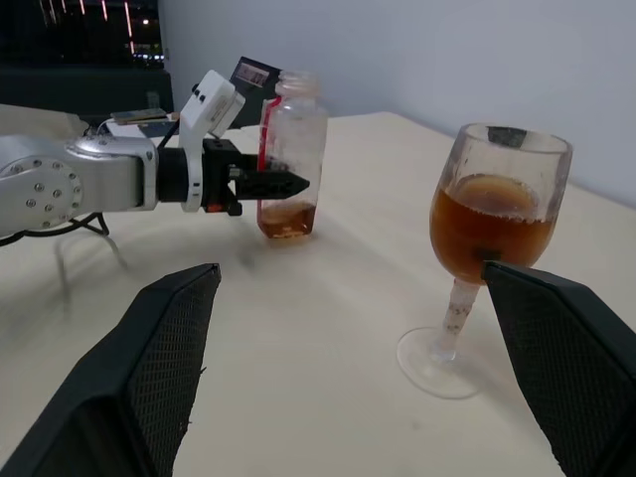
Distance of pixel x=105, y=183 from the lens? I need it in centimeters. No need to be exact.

29 centimeters

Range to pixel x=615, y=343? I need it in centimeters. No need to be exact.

6 centimeters

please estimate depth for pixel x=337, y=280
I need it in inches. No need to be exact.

14 inches

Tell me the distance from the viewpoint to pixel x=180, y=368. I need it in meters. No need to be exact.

0.07 meters

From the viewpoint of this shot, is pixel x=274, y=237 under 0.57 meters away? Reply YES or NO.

YES

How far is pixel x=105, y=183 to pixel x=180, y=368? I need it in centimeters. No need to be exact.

27 centimeters

